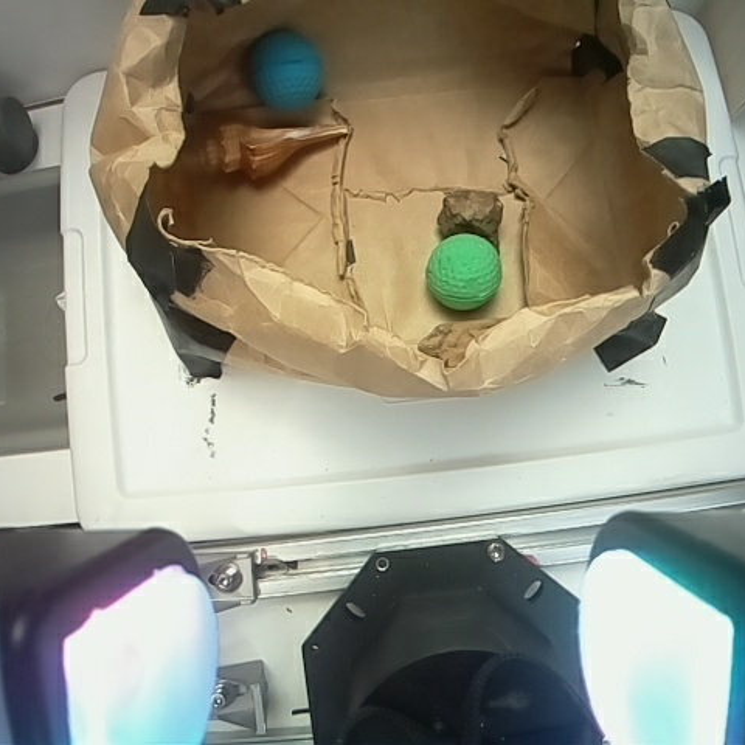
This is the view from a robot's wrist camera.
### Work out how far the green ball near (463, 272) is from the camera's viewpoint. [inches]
Around 10.5 in

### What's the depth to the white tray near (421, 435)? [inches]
Around 11.6 in

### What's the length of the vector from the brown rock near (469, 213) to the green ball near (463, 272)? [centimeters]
Around 3.8 cm

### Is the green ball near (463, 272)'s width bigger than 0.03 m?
Yes

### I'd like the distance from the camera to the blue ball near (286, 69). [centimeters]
Around 27.3 cm

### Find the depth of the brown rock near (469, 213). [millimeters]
Around 280 mm

